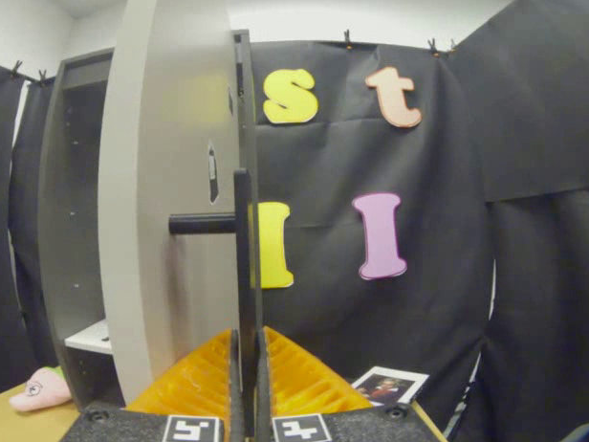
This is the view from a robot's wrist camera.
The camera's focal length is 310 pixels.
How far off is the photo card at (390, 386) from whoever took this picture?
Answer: 65 cm.
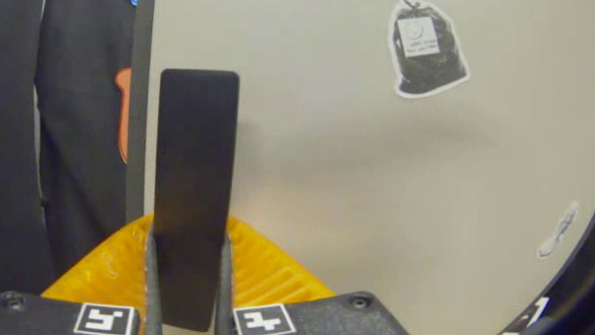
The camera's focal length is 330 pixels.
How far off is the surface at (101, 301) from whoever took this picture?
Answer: 7 cm.
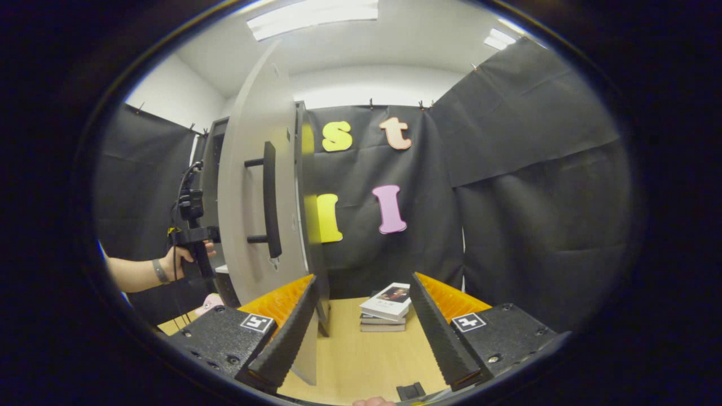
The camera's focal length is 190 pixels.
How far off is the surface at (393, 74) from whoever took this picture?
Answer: 119 cm.
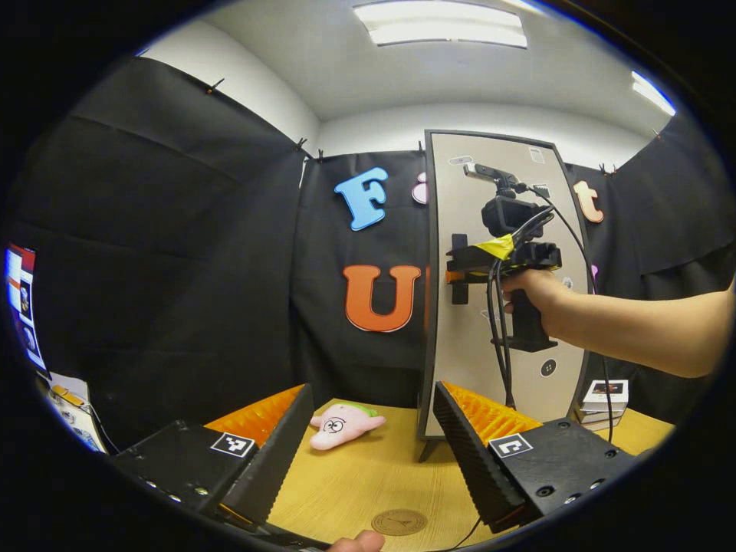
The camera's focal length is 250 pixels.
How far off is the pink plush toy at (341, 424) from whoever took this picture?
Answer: 53 cm.
